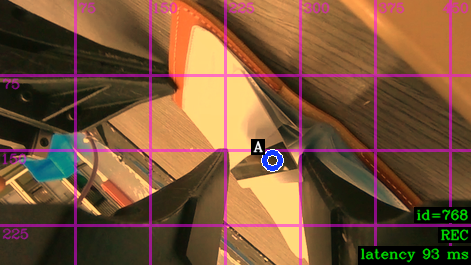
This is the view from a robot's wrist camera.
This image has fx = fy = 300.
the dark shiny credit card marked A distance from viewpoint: 5.6 in
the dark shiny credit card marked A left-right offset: right 0.2 in
